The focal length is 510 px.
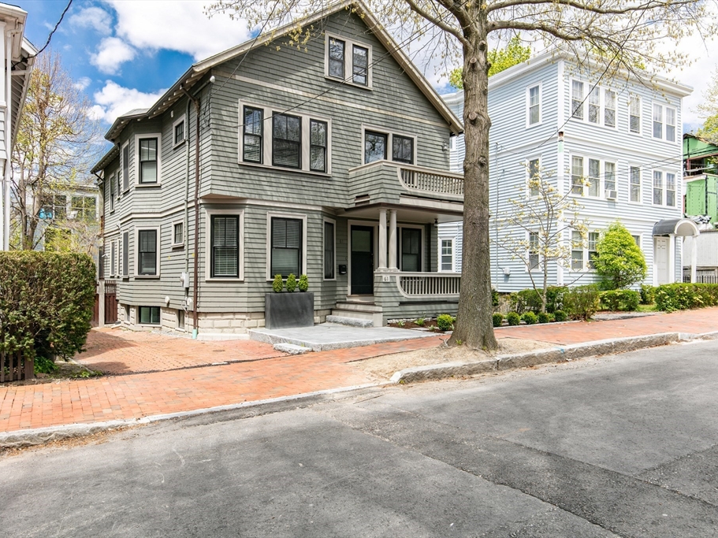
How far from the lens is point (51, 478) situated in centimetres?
438

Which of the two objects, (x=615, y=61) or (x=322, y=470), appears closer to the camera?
(x=322, y=470)

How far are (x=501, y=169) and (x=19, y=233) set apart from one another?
86.4 feet

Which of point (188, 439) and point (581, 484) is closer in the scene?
point (581, 484)

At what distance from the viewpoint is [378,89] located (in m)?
17.4

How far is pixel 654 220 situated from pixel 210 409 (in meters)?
24.5

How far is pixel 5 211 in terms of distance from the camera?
1105 cm

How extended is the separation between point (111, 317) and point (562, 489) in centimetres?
2099

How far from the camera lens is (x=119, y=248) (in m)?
20.9

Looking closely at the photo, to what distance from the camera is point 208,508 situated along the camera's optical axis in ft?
11.9

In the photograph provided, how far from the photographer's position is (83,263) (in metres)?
8.19

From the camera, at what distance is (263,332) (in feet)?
46.1

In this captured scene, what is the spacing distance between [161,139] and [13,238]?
17.2 meters

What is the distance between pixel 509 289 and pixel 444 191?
8762mm

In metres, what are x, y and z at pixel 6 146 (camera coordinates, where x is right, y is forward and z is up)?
(-7.63, 11.24, 2.64)

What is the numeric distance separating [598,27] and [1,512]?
41.7 feet

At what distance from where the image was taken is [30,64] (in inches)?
516

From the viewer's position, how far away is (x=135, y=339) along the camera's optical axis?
14.7 meters

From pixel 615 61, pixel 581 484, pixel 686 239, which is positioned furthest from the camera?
pixel 686 239

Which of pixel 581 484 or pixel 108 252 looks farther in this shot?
pixel 108 252

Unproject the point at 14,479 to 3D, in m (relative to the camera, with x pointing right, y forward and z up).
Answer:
(-2.93, 4.42, -1.79)

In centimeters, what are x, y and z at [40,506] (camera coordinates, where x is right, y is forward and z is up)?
(-232, 378, -173)

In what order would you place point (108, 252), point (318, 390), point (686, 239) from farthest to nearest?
point (686, 239) → point (108, 252) → point (318, 390)
